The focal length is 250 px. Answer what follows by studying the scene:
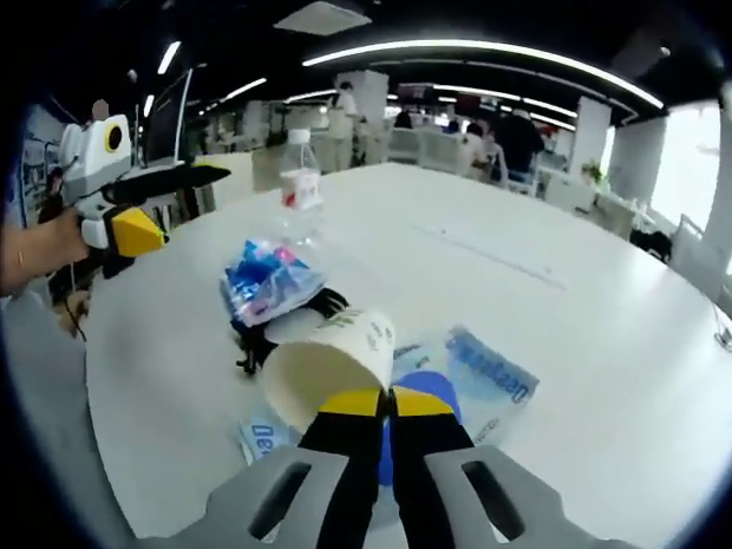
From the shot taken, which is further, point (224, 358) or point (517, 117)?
point (517, 117)

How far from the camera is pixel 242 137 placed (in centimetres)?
441.0

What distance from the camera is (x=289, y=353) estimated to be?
4.62 inches

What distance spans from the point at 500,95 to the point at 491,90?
8.05 inches

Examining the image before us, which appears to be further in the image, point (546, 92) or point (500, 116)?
point (546, 92)

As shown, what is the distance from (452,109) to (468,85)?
2.51 m

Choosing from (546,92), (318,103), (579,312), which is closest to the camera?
(579,312)

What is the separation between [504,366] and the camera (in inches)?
6.68

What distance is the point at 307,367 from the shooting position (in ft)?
0.38

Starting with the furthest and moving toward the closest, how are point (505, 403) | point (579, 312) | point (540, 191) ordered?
point (540, 191)
point (579, 312)
point (505, 403)

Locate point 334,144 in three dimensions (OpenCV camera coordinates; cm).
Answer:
(-46.9, -186.3, 323.8)

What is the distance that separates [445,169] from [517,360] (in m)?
2.48

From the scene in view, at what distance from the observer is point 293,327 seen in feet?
0.79

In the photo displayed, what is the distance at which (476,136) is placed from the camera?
2183 mm

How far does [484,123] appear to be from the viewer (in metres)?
2.48

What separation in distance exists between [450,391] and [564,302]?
0.800 ft

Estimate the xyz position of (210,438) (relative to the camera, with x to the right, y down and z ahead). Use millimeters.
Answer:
(-126, 128, 137)

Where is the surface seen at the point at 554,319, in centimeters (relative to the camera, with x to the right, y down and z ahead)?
(23.6, 5.6, 24.6)

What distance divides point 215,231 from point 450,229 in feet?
1.53

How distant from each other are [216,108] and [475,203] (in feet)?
19.72

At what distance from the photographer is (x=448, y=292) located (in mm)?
294

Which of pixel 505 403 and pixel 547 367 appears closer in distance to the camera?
pixel 505 403

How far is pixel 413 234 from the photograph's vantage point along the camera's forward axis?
424 millimetres
